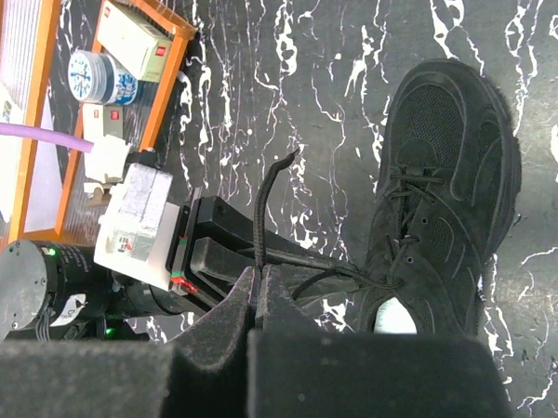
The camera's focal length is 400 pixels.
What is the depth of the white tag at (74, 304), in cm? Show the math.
Actual size ~ 2.5 cm
Endpoints: (59, 325), (83, 293)
Size in pixels = sqrt((83 - 59)**2 + (325 - 293)**2) = 40 px
Depth = focal length * actual size / size in pixels = 400 * 2.5 / 40 = 25.0 cm
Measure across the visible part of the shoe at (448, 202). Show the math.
Actual size ~ 10.9 cm
Endpoints: (377, 190), (514, 213)
Size in pixels = sqrt((514 - 377)**2 + (213 - 190)**2) = 139 px
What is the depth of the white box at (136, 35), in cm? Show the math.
Actual size ~ 6.5 cm
Endpoints: (117, 60), (148, 22)
Size in pixels = sqrt((148 - 117)**2 + (60 - 22)**2) = 49 px
Depth = focal length * actual size / size in pixels = 400 * 6.5 / 49 = 53.1 cm
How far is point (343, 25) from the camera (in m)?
0.385
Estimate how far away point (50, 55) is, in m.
0.430
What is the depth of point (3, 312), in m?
0.247
